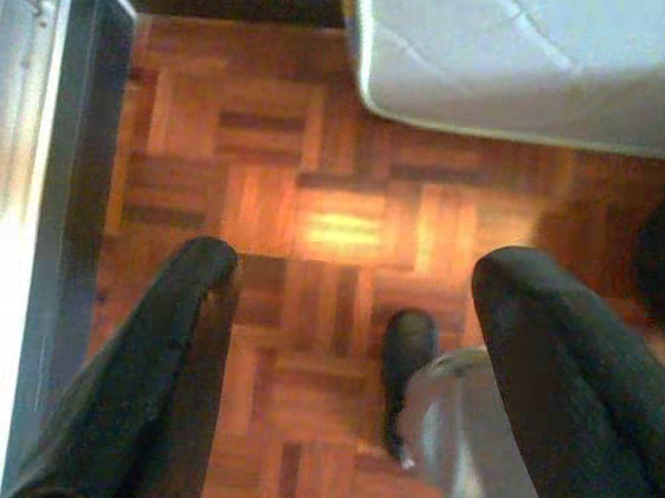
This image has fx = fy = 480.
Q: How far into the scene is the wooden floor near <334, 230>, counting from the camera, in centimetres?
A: 64.9 centimetres
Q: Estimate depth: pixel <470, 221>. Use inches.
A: 25.2 inches
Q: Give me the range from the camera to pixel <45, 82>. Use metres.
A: 0.586 metres
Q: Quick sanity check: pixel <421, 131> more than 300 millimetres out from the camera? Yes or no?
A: Yes
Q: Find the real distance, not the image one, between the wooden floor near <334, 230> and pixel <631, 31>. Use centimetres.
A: 38.8 centimetres
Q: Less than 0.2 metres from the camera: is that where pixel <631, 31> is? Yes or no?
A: No
